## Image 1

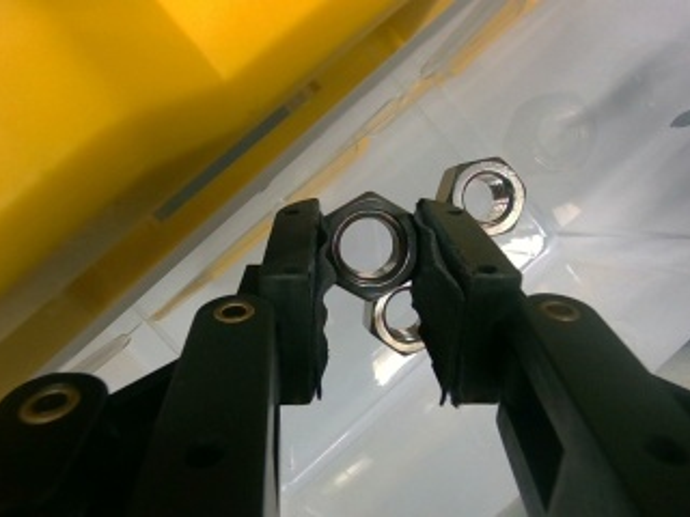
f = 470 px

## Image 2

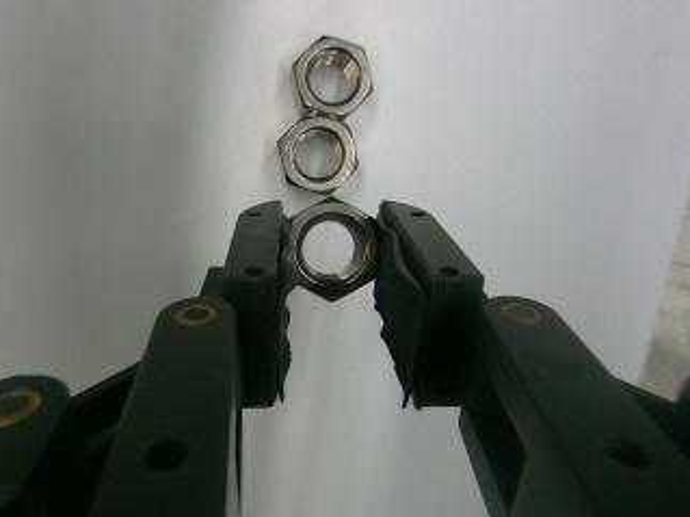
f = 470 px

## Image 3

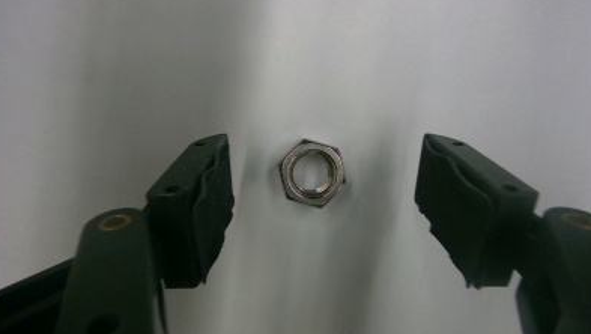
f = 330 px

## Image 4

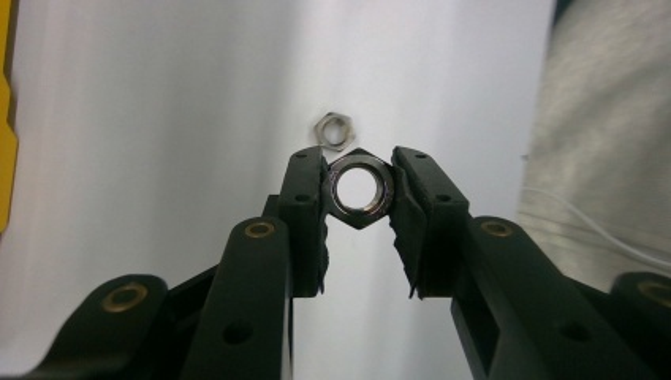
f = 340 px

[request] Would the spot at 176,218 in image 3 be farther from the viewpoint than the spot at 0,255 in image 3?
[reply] no
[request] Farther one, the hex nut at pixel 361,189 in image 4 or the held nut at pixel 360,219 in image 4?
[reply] the hex nut
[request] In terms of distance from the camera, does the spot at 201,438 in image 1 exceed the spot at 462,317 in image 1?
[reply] no
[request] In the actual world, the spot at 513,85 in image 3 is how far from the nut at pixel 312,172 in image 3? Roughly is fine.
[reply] approx. 0.08 meters
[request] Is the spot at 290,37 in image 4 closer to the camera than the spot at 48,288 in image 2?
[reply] no
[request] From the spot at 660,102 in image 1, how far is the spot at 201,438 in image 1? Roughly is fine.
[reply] approx. 0.45 meters
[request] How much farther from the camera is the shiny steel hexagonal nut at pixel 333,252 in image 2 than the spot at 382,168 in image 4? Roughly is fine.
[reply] 0.05 meters
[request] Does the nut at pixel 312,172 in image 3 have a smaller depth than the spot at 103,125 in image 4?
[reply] yes
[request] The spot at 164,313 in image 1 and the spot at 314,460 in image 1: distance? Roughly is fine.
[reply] approx. 0.16 meters
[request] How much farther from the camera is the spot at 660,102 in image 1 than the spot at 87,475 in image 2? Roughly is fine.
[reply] 0.32 meters
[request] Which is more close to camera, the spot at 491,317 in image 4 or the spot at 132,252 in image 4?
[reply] the spot at 491,317 in image 4
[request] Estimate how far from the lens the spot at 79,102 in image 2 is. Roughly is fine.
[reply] approx. 0.13 meters
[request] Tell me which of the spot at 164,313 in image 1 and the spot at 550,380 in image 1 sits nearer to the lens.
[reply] the spot at 550,380 in image 1
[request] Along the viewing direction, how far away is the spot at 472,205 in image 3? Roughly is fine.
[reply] approx. 0.07 meters
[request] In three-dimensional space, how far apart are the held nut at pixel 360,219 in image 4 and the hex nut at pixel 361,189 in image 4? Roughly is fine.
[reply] approx. 0.11 meters
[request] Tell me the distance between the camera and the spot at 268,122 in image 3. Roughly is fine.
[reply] approx. 0.12 meters
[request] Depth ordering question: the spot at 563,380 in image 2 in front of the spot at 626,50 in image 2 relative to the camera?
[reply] yes
